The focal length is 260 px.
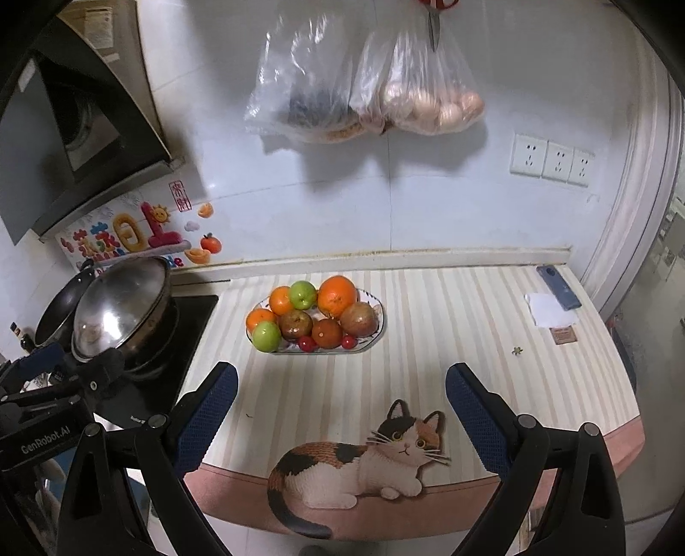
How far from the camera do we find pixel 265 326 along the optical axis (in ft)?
1.45

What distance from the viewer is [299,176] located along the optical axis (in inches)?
19.13

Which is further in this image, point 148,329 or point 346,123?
point 148,329

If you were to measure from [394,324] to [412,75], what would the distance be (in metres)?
0.44

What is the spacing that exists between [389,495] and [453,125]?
1.829 ft

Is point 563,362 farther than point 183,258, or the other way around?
point 183,258

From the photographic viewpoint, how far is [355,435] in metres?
0.37

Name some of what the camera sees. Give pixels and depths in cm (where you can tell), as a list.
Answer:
- oval glass plate (377,334)
- phone (559,288): 50.2 cm

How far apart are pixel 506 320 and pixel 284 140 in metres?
0.57

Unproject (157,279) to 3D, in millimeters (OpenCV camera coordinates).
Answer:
(-388, -23, 462)

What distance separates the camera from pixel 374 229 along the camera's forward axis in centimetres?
56.9

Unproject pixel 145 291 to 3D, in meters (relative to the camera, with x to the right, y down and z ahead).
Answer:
(-0.401, 0.002, 0.437)

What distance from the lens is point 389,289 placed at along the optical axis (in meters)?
0.58

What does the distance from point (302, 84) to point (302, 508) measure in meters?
0.59

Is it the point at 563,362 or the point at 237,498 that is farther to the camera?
the point at 563,362

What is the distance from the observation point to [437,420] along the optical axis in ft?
1.19

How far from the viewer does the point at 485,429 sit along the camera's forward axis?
0.07 metres

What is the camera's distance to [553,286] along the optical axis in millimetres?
509
